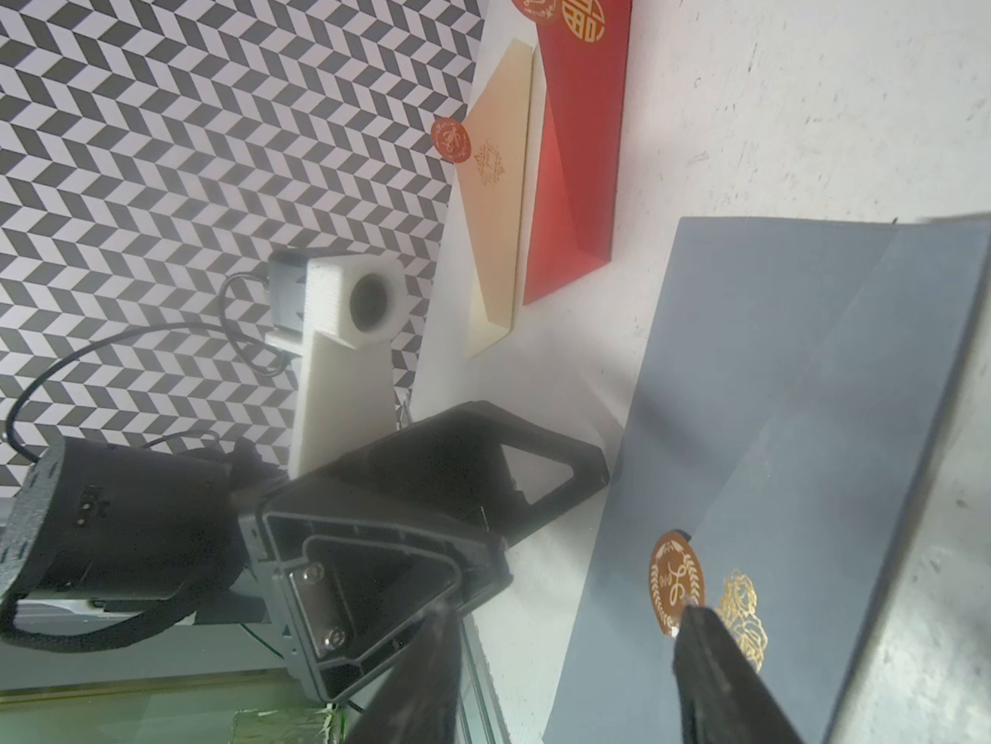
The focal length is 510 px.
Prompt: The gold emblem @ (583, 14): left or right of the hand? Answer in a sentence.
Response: Relative to the gripper, the gold emblem @ (583, 14) is on the right.

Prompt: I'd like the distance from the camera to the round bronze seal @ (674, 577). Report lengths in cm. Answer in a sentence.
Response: The z-distance from the camera to the round bronze seal @ (674, 577) is 16.1 cm.

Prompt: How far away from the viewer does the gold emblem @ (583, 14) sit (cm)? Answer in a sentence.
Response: From where the picture was taken, the gold emblem @ (583, 14) is about 23.1 cm away.

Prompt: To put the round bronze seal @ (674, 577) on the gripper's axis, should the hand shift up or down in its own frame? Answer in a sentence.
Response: To aim directly at the round bronze seal @ (674, 577), the end effector must shift, in its own frame, down.

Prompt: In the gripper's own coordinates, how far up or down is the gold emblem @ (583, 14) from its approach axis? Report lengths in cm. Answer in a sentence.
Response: For the arm to point straight at the gold emblem @ (583, 14), its up/down shift in the end effector's frame is 10.7 cm up.

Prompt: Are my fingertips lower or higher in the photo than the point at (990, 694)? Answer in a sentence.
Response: In the photo, the fingertips appear higher than the point at (990, 694).

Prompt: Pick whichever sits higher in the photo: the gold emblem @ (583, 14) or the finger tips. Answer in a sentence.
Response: In the photo, the gold emblem @ (583, 14) appears higher than the finger tips.

